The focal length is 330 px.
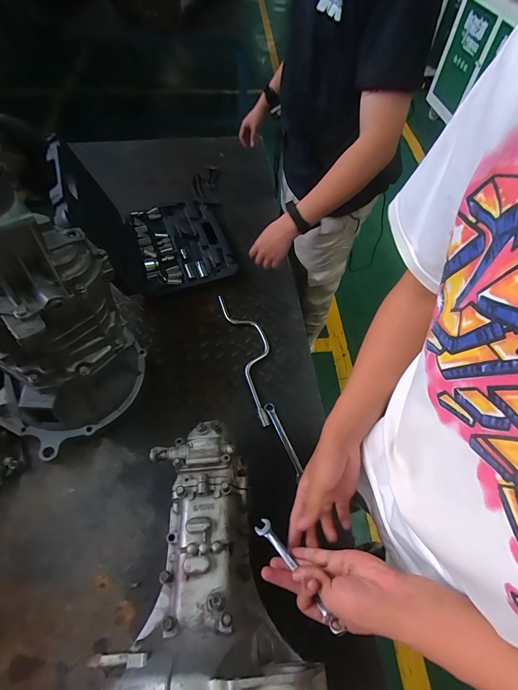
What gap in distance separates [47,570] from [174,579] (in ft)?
0.968

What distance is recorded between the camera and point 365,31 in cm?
58.6

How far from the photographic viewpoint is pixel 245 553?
51.2 cm

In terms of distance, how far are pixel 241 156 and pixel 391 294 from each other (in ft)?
3.488

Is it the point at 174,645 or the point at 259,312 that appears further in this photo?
the point at 259,312

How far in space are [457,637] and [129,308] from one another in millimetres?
898

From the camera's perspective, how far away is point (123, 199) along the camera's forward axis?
3.697 ft

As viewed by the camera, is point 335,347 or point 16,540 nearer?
point 16,540

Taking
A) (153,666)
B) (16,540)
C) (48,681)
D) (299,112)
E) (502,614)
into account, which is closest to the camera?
(502,614)

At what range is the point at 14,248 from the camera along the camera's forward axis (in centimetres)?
39.0

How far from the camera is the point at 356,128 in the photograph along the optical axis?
2.237 feet

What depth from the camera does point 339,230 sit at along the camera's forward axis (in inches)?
37.68

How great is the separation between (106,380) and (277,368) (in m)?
0.395

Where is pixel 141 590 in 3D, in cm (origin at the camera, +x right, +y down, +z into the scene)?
(-20.9, 43.9, 59.3)

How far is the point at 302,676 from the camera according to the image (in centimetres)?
35.2

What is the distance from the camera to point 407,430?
1.187 feet

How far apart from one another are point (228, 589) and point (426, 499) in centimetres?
30.0

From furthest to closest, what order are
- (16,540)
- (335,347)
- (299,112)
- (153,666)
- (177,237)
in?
(335,347) > (177,237) > (299,112) > (16,540) > (153,666)

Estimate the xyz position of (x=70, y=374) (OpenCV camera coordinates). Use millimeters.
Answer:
(-322, 51, 569)

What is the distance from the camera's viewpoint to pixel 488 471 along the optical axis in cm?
26.4

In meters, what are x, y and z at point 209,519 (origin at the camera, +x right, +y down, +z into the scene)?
(-0.073, 0.257, 0.489)

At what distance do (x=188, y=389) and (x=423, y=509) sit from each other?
0.574 m

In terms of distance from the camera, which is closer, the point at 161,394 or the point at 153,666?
the point at 153,666
